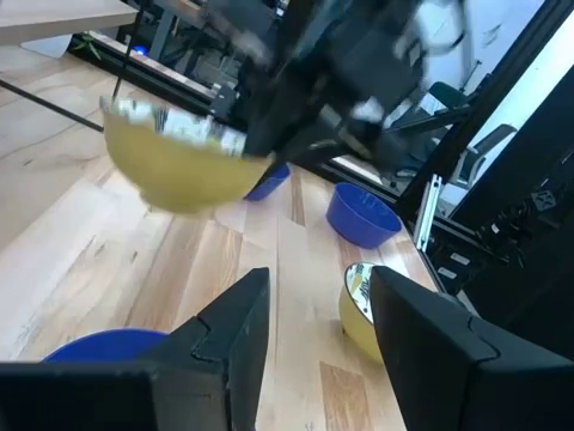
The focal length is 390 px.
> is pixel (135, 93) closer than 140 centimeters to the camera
Yep
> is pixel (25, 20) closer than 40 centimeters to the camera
Yep
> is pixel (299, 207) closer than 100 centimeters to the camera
Yep
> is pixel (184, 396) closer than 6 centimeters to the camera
Yep
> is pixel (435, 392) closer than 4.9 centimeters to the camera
Nope
